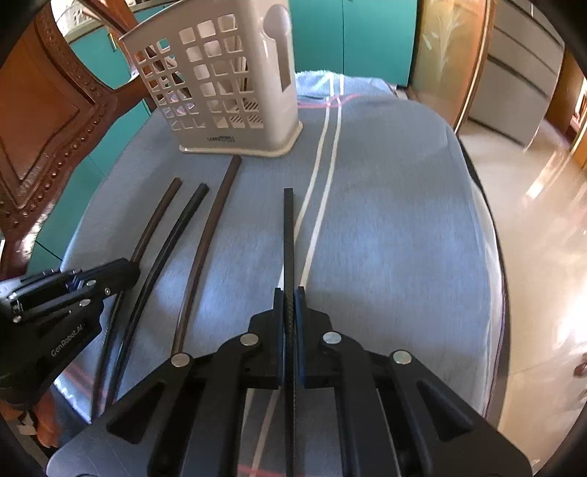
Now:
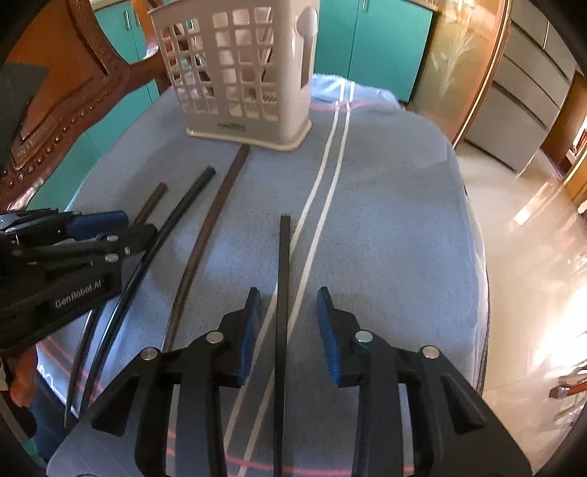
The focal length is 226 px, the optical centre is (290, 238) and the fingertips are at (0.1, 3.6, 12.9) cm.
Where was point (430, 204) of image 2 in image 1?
[433, 198]
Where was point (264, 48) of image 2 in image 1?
[238, 56]
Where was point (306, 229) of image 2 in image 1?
[301, 238]
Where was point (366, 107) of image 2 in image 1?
[358, 99]
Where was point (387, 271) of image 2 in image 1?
[390, 274]
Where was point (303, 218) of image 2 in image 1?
[297, 227]
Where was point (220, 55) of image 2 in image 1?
[196, 71]
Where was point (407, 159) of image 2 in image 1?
[405, 150]
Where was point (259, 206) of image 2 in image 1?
[253, 219]
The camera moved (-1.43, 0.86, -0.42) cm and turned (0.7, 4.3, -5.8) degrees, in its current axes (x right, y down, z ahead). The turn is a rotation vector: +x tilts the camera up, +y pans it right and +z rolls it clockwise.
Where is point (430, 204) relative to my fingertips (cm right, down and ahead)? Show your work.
Same point in image 1: (433, 198)
Lens distortion: large, but it has little effect on this depth
Without the rotation = (433, 198) rotated by (-0.7, -4.3, 5.8) degrees = (413, 216)
Disparity in x = 413 - 430 = -17 px
Pixels from centre = 413 - 290 = 123 px
Depth = (focal length * move right - pixels from centre * move ahead) / disparity = (226 * (-1.43) - 123 * (-0.42)) / (-17) = (-323.18 - (-51.66)) / (-17) = -271.52 / (-17) = 16.0 cm
Right of the camera ~ 11.6 cm
Down from the camera ~ -2.7 cm
Offset = (right, down, depth) - fingertips = (11.6, -2.7, 16.0) - (0.1, 3.6, 12.9) = (11.5, -6.3, 3.1) cm
Is that point where the fingertips would close? no
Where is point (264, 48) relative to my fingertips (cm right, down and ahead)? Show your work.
Same point in image 1: (238, 56)
Lens distortion: too large to triangulate
Depth ~ 11.5 cm
Right of the camera ~ -1.8 cm
Down from the camera ~ -13.3 cm
Offset = (right, down, depth) - fingertips = (-1.8, -13.3, 11.5) - (0.1, 3.6, 12.9) = (-1.9, -16.9, -1.4) cm
Is that point where the fingertips would close? no
